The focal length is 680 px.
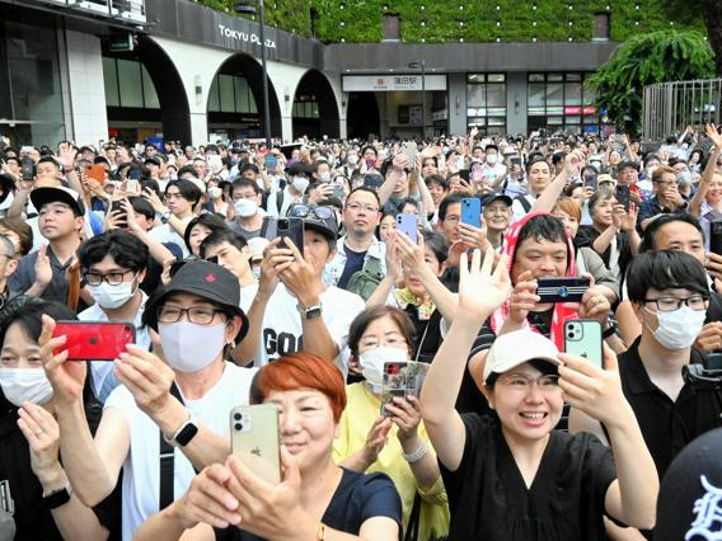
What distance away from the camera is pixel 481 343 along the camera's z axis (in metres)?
3.11

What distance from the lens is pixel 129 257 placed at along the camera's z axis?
3.87 meters

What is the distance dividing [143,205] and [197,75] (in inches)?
845

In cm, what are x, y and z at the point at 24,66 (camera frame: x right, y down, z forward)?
(-973, -590, 1952)

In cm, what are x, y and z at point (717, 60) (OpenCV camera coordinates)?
(1223, -722, 2337)

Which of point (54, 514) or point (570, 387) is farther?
point (54, 514)

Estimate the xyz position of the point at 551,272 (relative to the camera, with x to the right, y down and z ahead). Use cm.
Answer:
(98, 1, 350)

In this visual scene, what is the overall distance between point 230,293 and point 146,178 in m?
9.24

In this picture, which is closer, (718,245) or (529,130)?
(718,245)

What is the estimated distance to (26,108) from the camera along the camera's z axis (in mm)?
19923

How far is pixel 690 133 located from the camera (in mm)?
16388

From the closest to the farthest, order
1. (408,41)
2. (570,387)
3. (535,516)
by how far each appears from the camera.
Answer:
(570,387)
(535,516)
(408,41)

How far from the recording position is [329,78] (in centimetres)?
4220

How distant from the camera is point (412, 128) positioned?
5160 cm

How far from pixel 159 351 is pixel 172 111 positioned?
83.4 ft

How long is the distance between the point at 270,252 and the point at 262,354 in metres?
0.84

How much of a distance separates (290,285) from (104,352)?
126 centimetres

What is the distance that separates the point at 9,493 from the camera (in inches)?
100

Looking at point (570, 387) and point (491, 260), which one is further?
point (491, 260)

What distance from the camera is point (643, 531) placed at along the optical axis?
2128 millimetres

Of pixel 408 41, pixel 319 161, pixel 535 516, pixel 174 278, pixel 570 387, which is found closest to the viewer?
pixel 570 387

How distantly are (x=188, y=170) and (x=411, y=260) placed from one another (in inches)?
299

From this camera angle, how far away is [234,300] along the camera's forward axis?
2.83 meters
